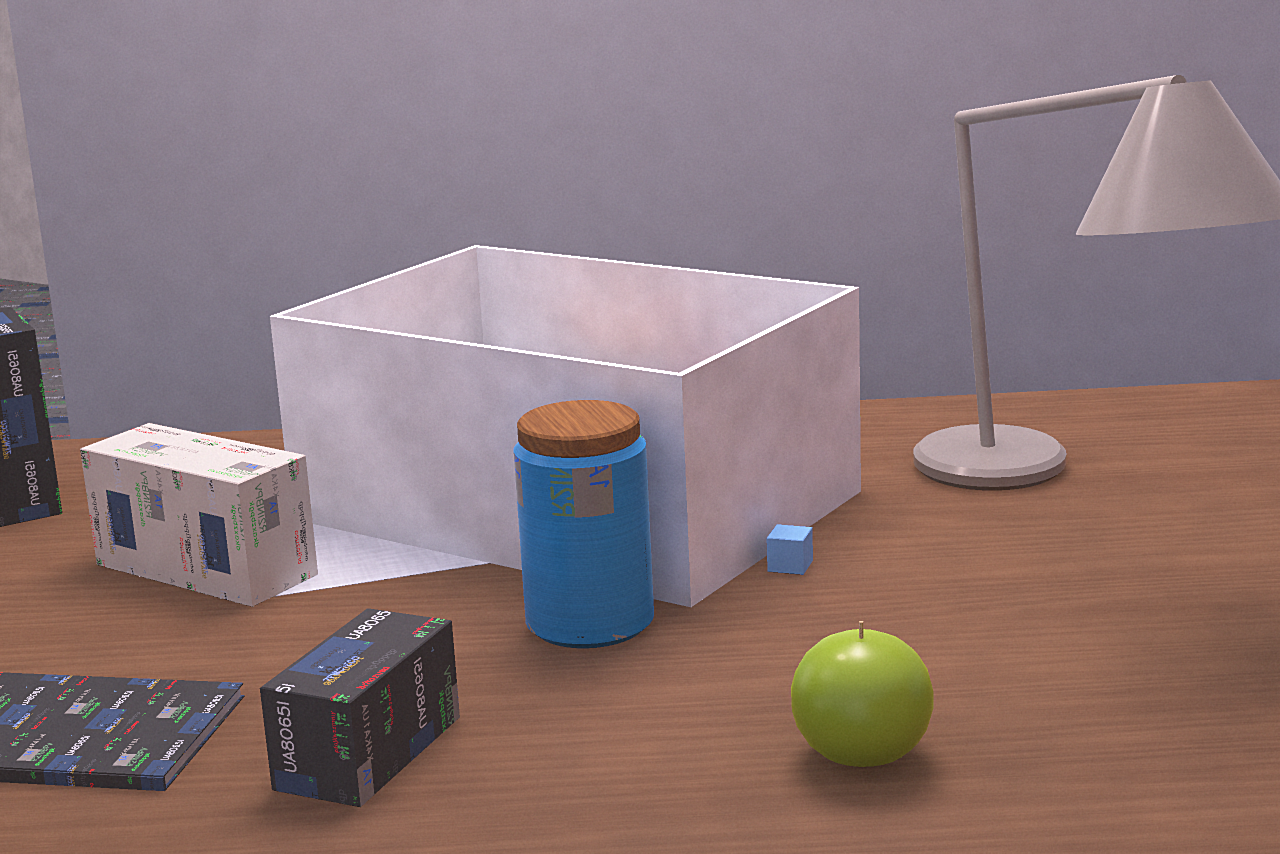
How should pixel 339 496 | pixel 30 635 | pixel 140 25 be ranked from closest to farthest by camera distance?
pixel 30 635 → pixel 339 496 → pixel 140 25

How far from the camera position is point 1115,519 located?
1.470m

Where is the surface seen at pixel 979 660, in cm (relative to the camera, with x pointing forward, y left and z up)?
(124.7, -22.1, -15.2)

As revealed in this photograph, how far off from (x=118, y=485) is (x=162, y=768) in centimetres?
35.1

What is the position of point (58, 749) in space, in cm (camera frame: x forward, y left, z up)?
(116.7, 35.4, -19.6)

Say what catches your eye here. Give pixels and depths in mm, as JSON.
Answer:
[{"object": "box", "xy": [360, 706], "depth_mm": 1091}]

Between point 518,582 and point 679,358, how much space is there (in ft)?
0.955

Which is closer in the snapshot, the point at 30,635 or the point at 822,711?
the point at 822,711

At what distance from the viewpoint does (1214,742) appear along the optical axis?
3.702 ft

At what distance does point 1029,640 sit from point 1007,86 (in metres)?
0.832

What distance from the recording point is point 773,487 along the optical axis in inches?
56.15

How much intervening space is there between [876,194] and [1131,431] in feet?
1.421

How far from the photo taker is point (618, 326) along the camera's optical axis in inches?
64.30

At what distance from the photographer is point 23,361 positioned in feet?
5.055

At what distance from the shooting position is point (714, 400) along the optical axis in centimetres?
133.6

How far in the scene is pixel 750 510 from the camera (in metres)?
1.401

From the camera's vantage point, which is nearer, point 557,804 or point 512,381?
point 557,804

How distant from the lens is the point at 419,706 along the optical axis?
115.4 cm
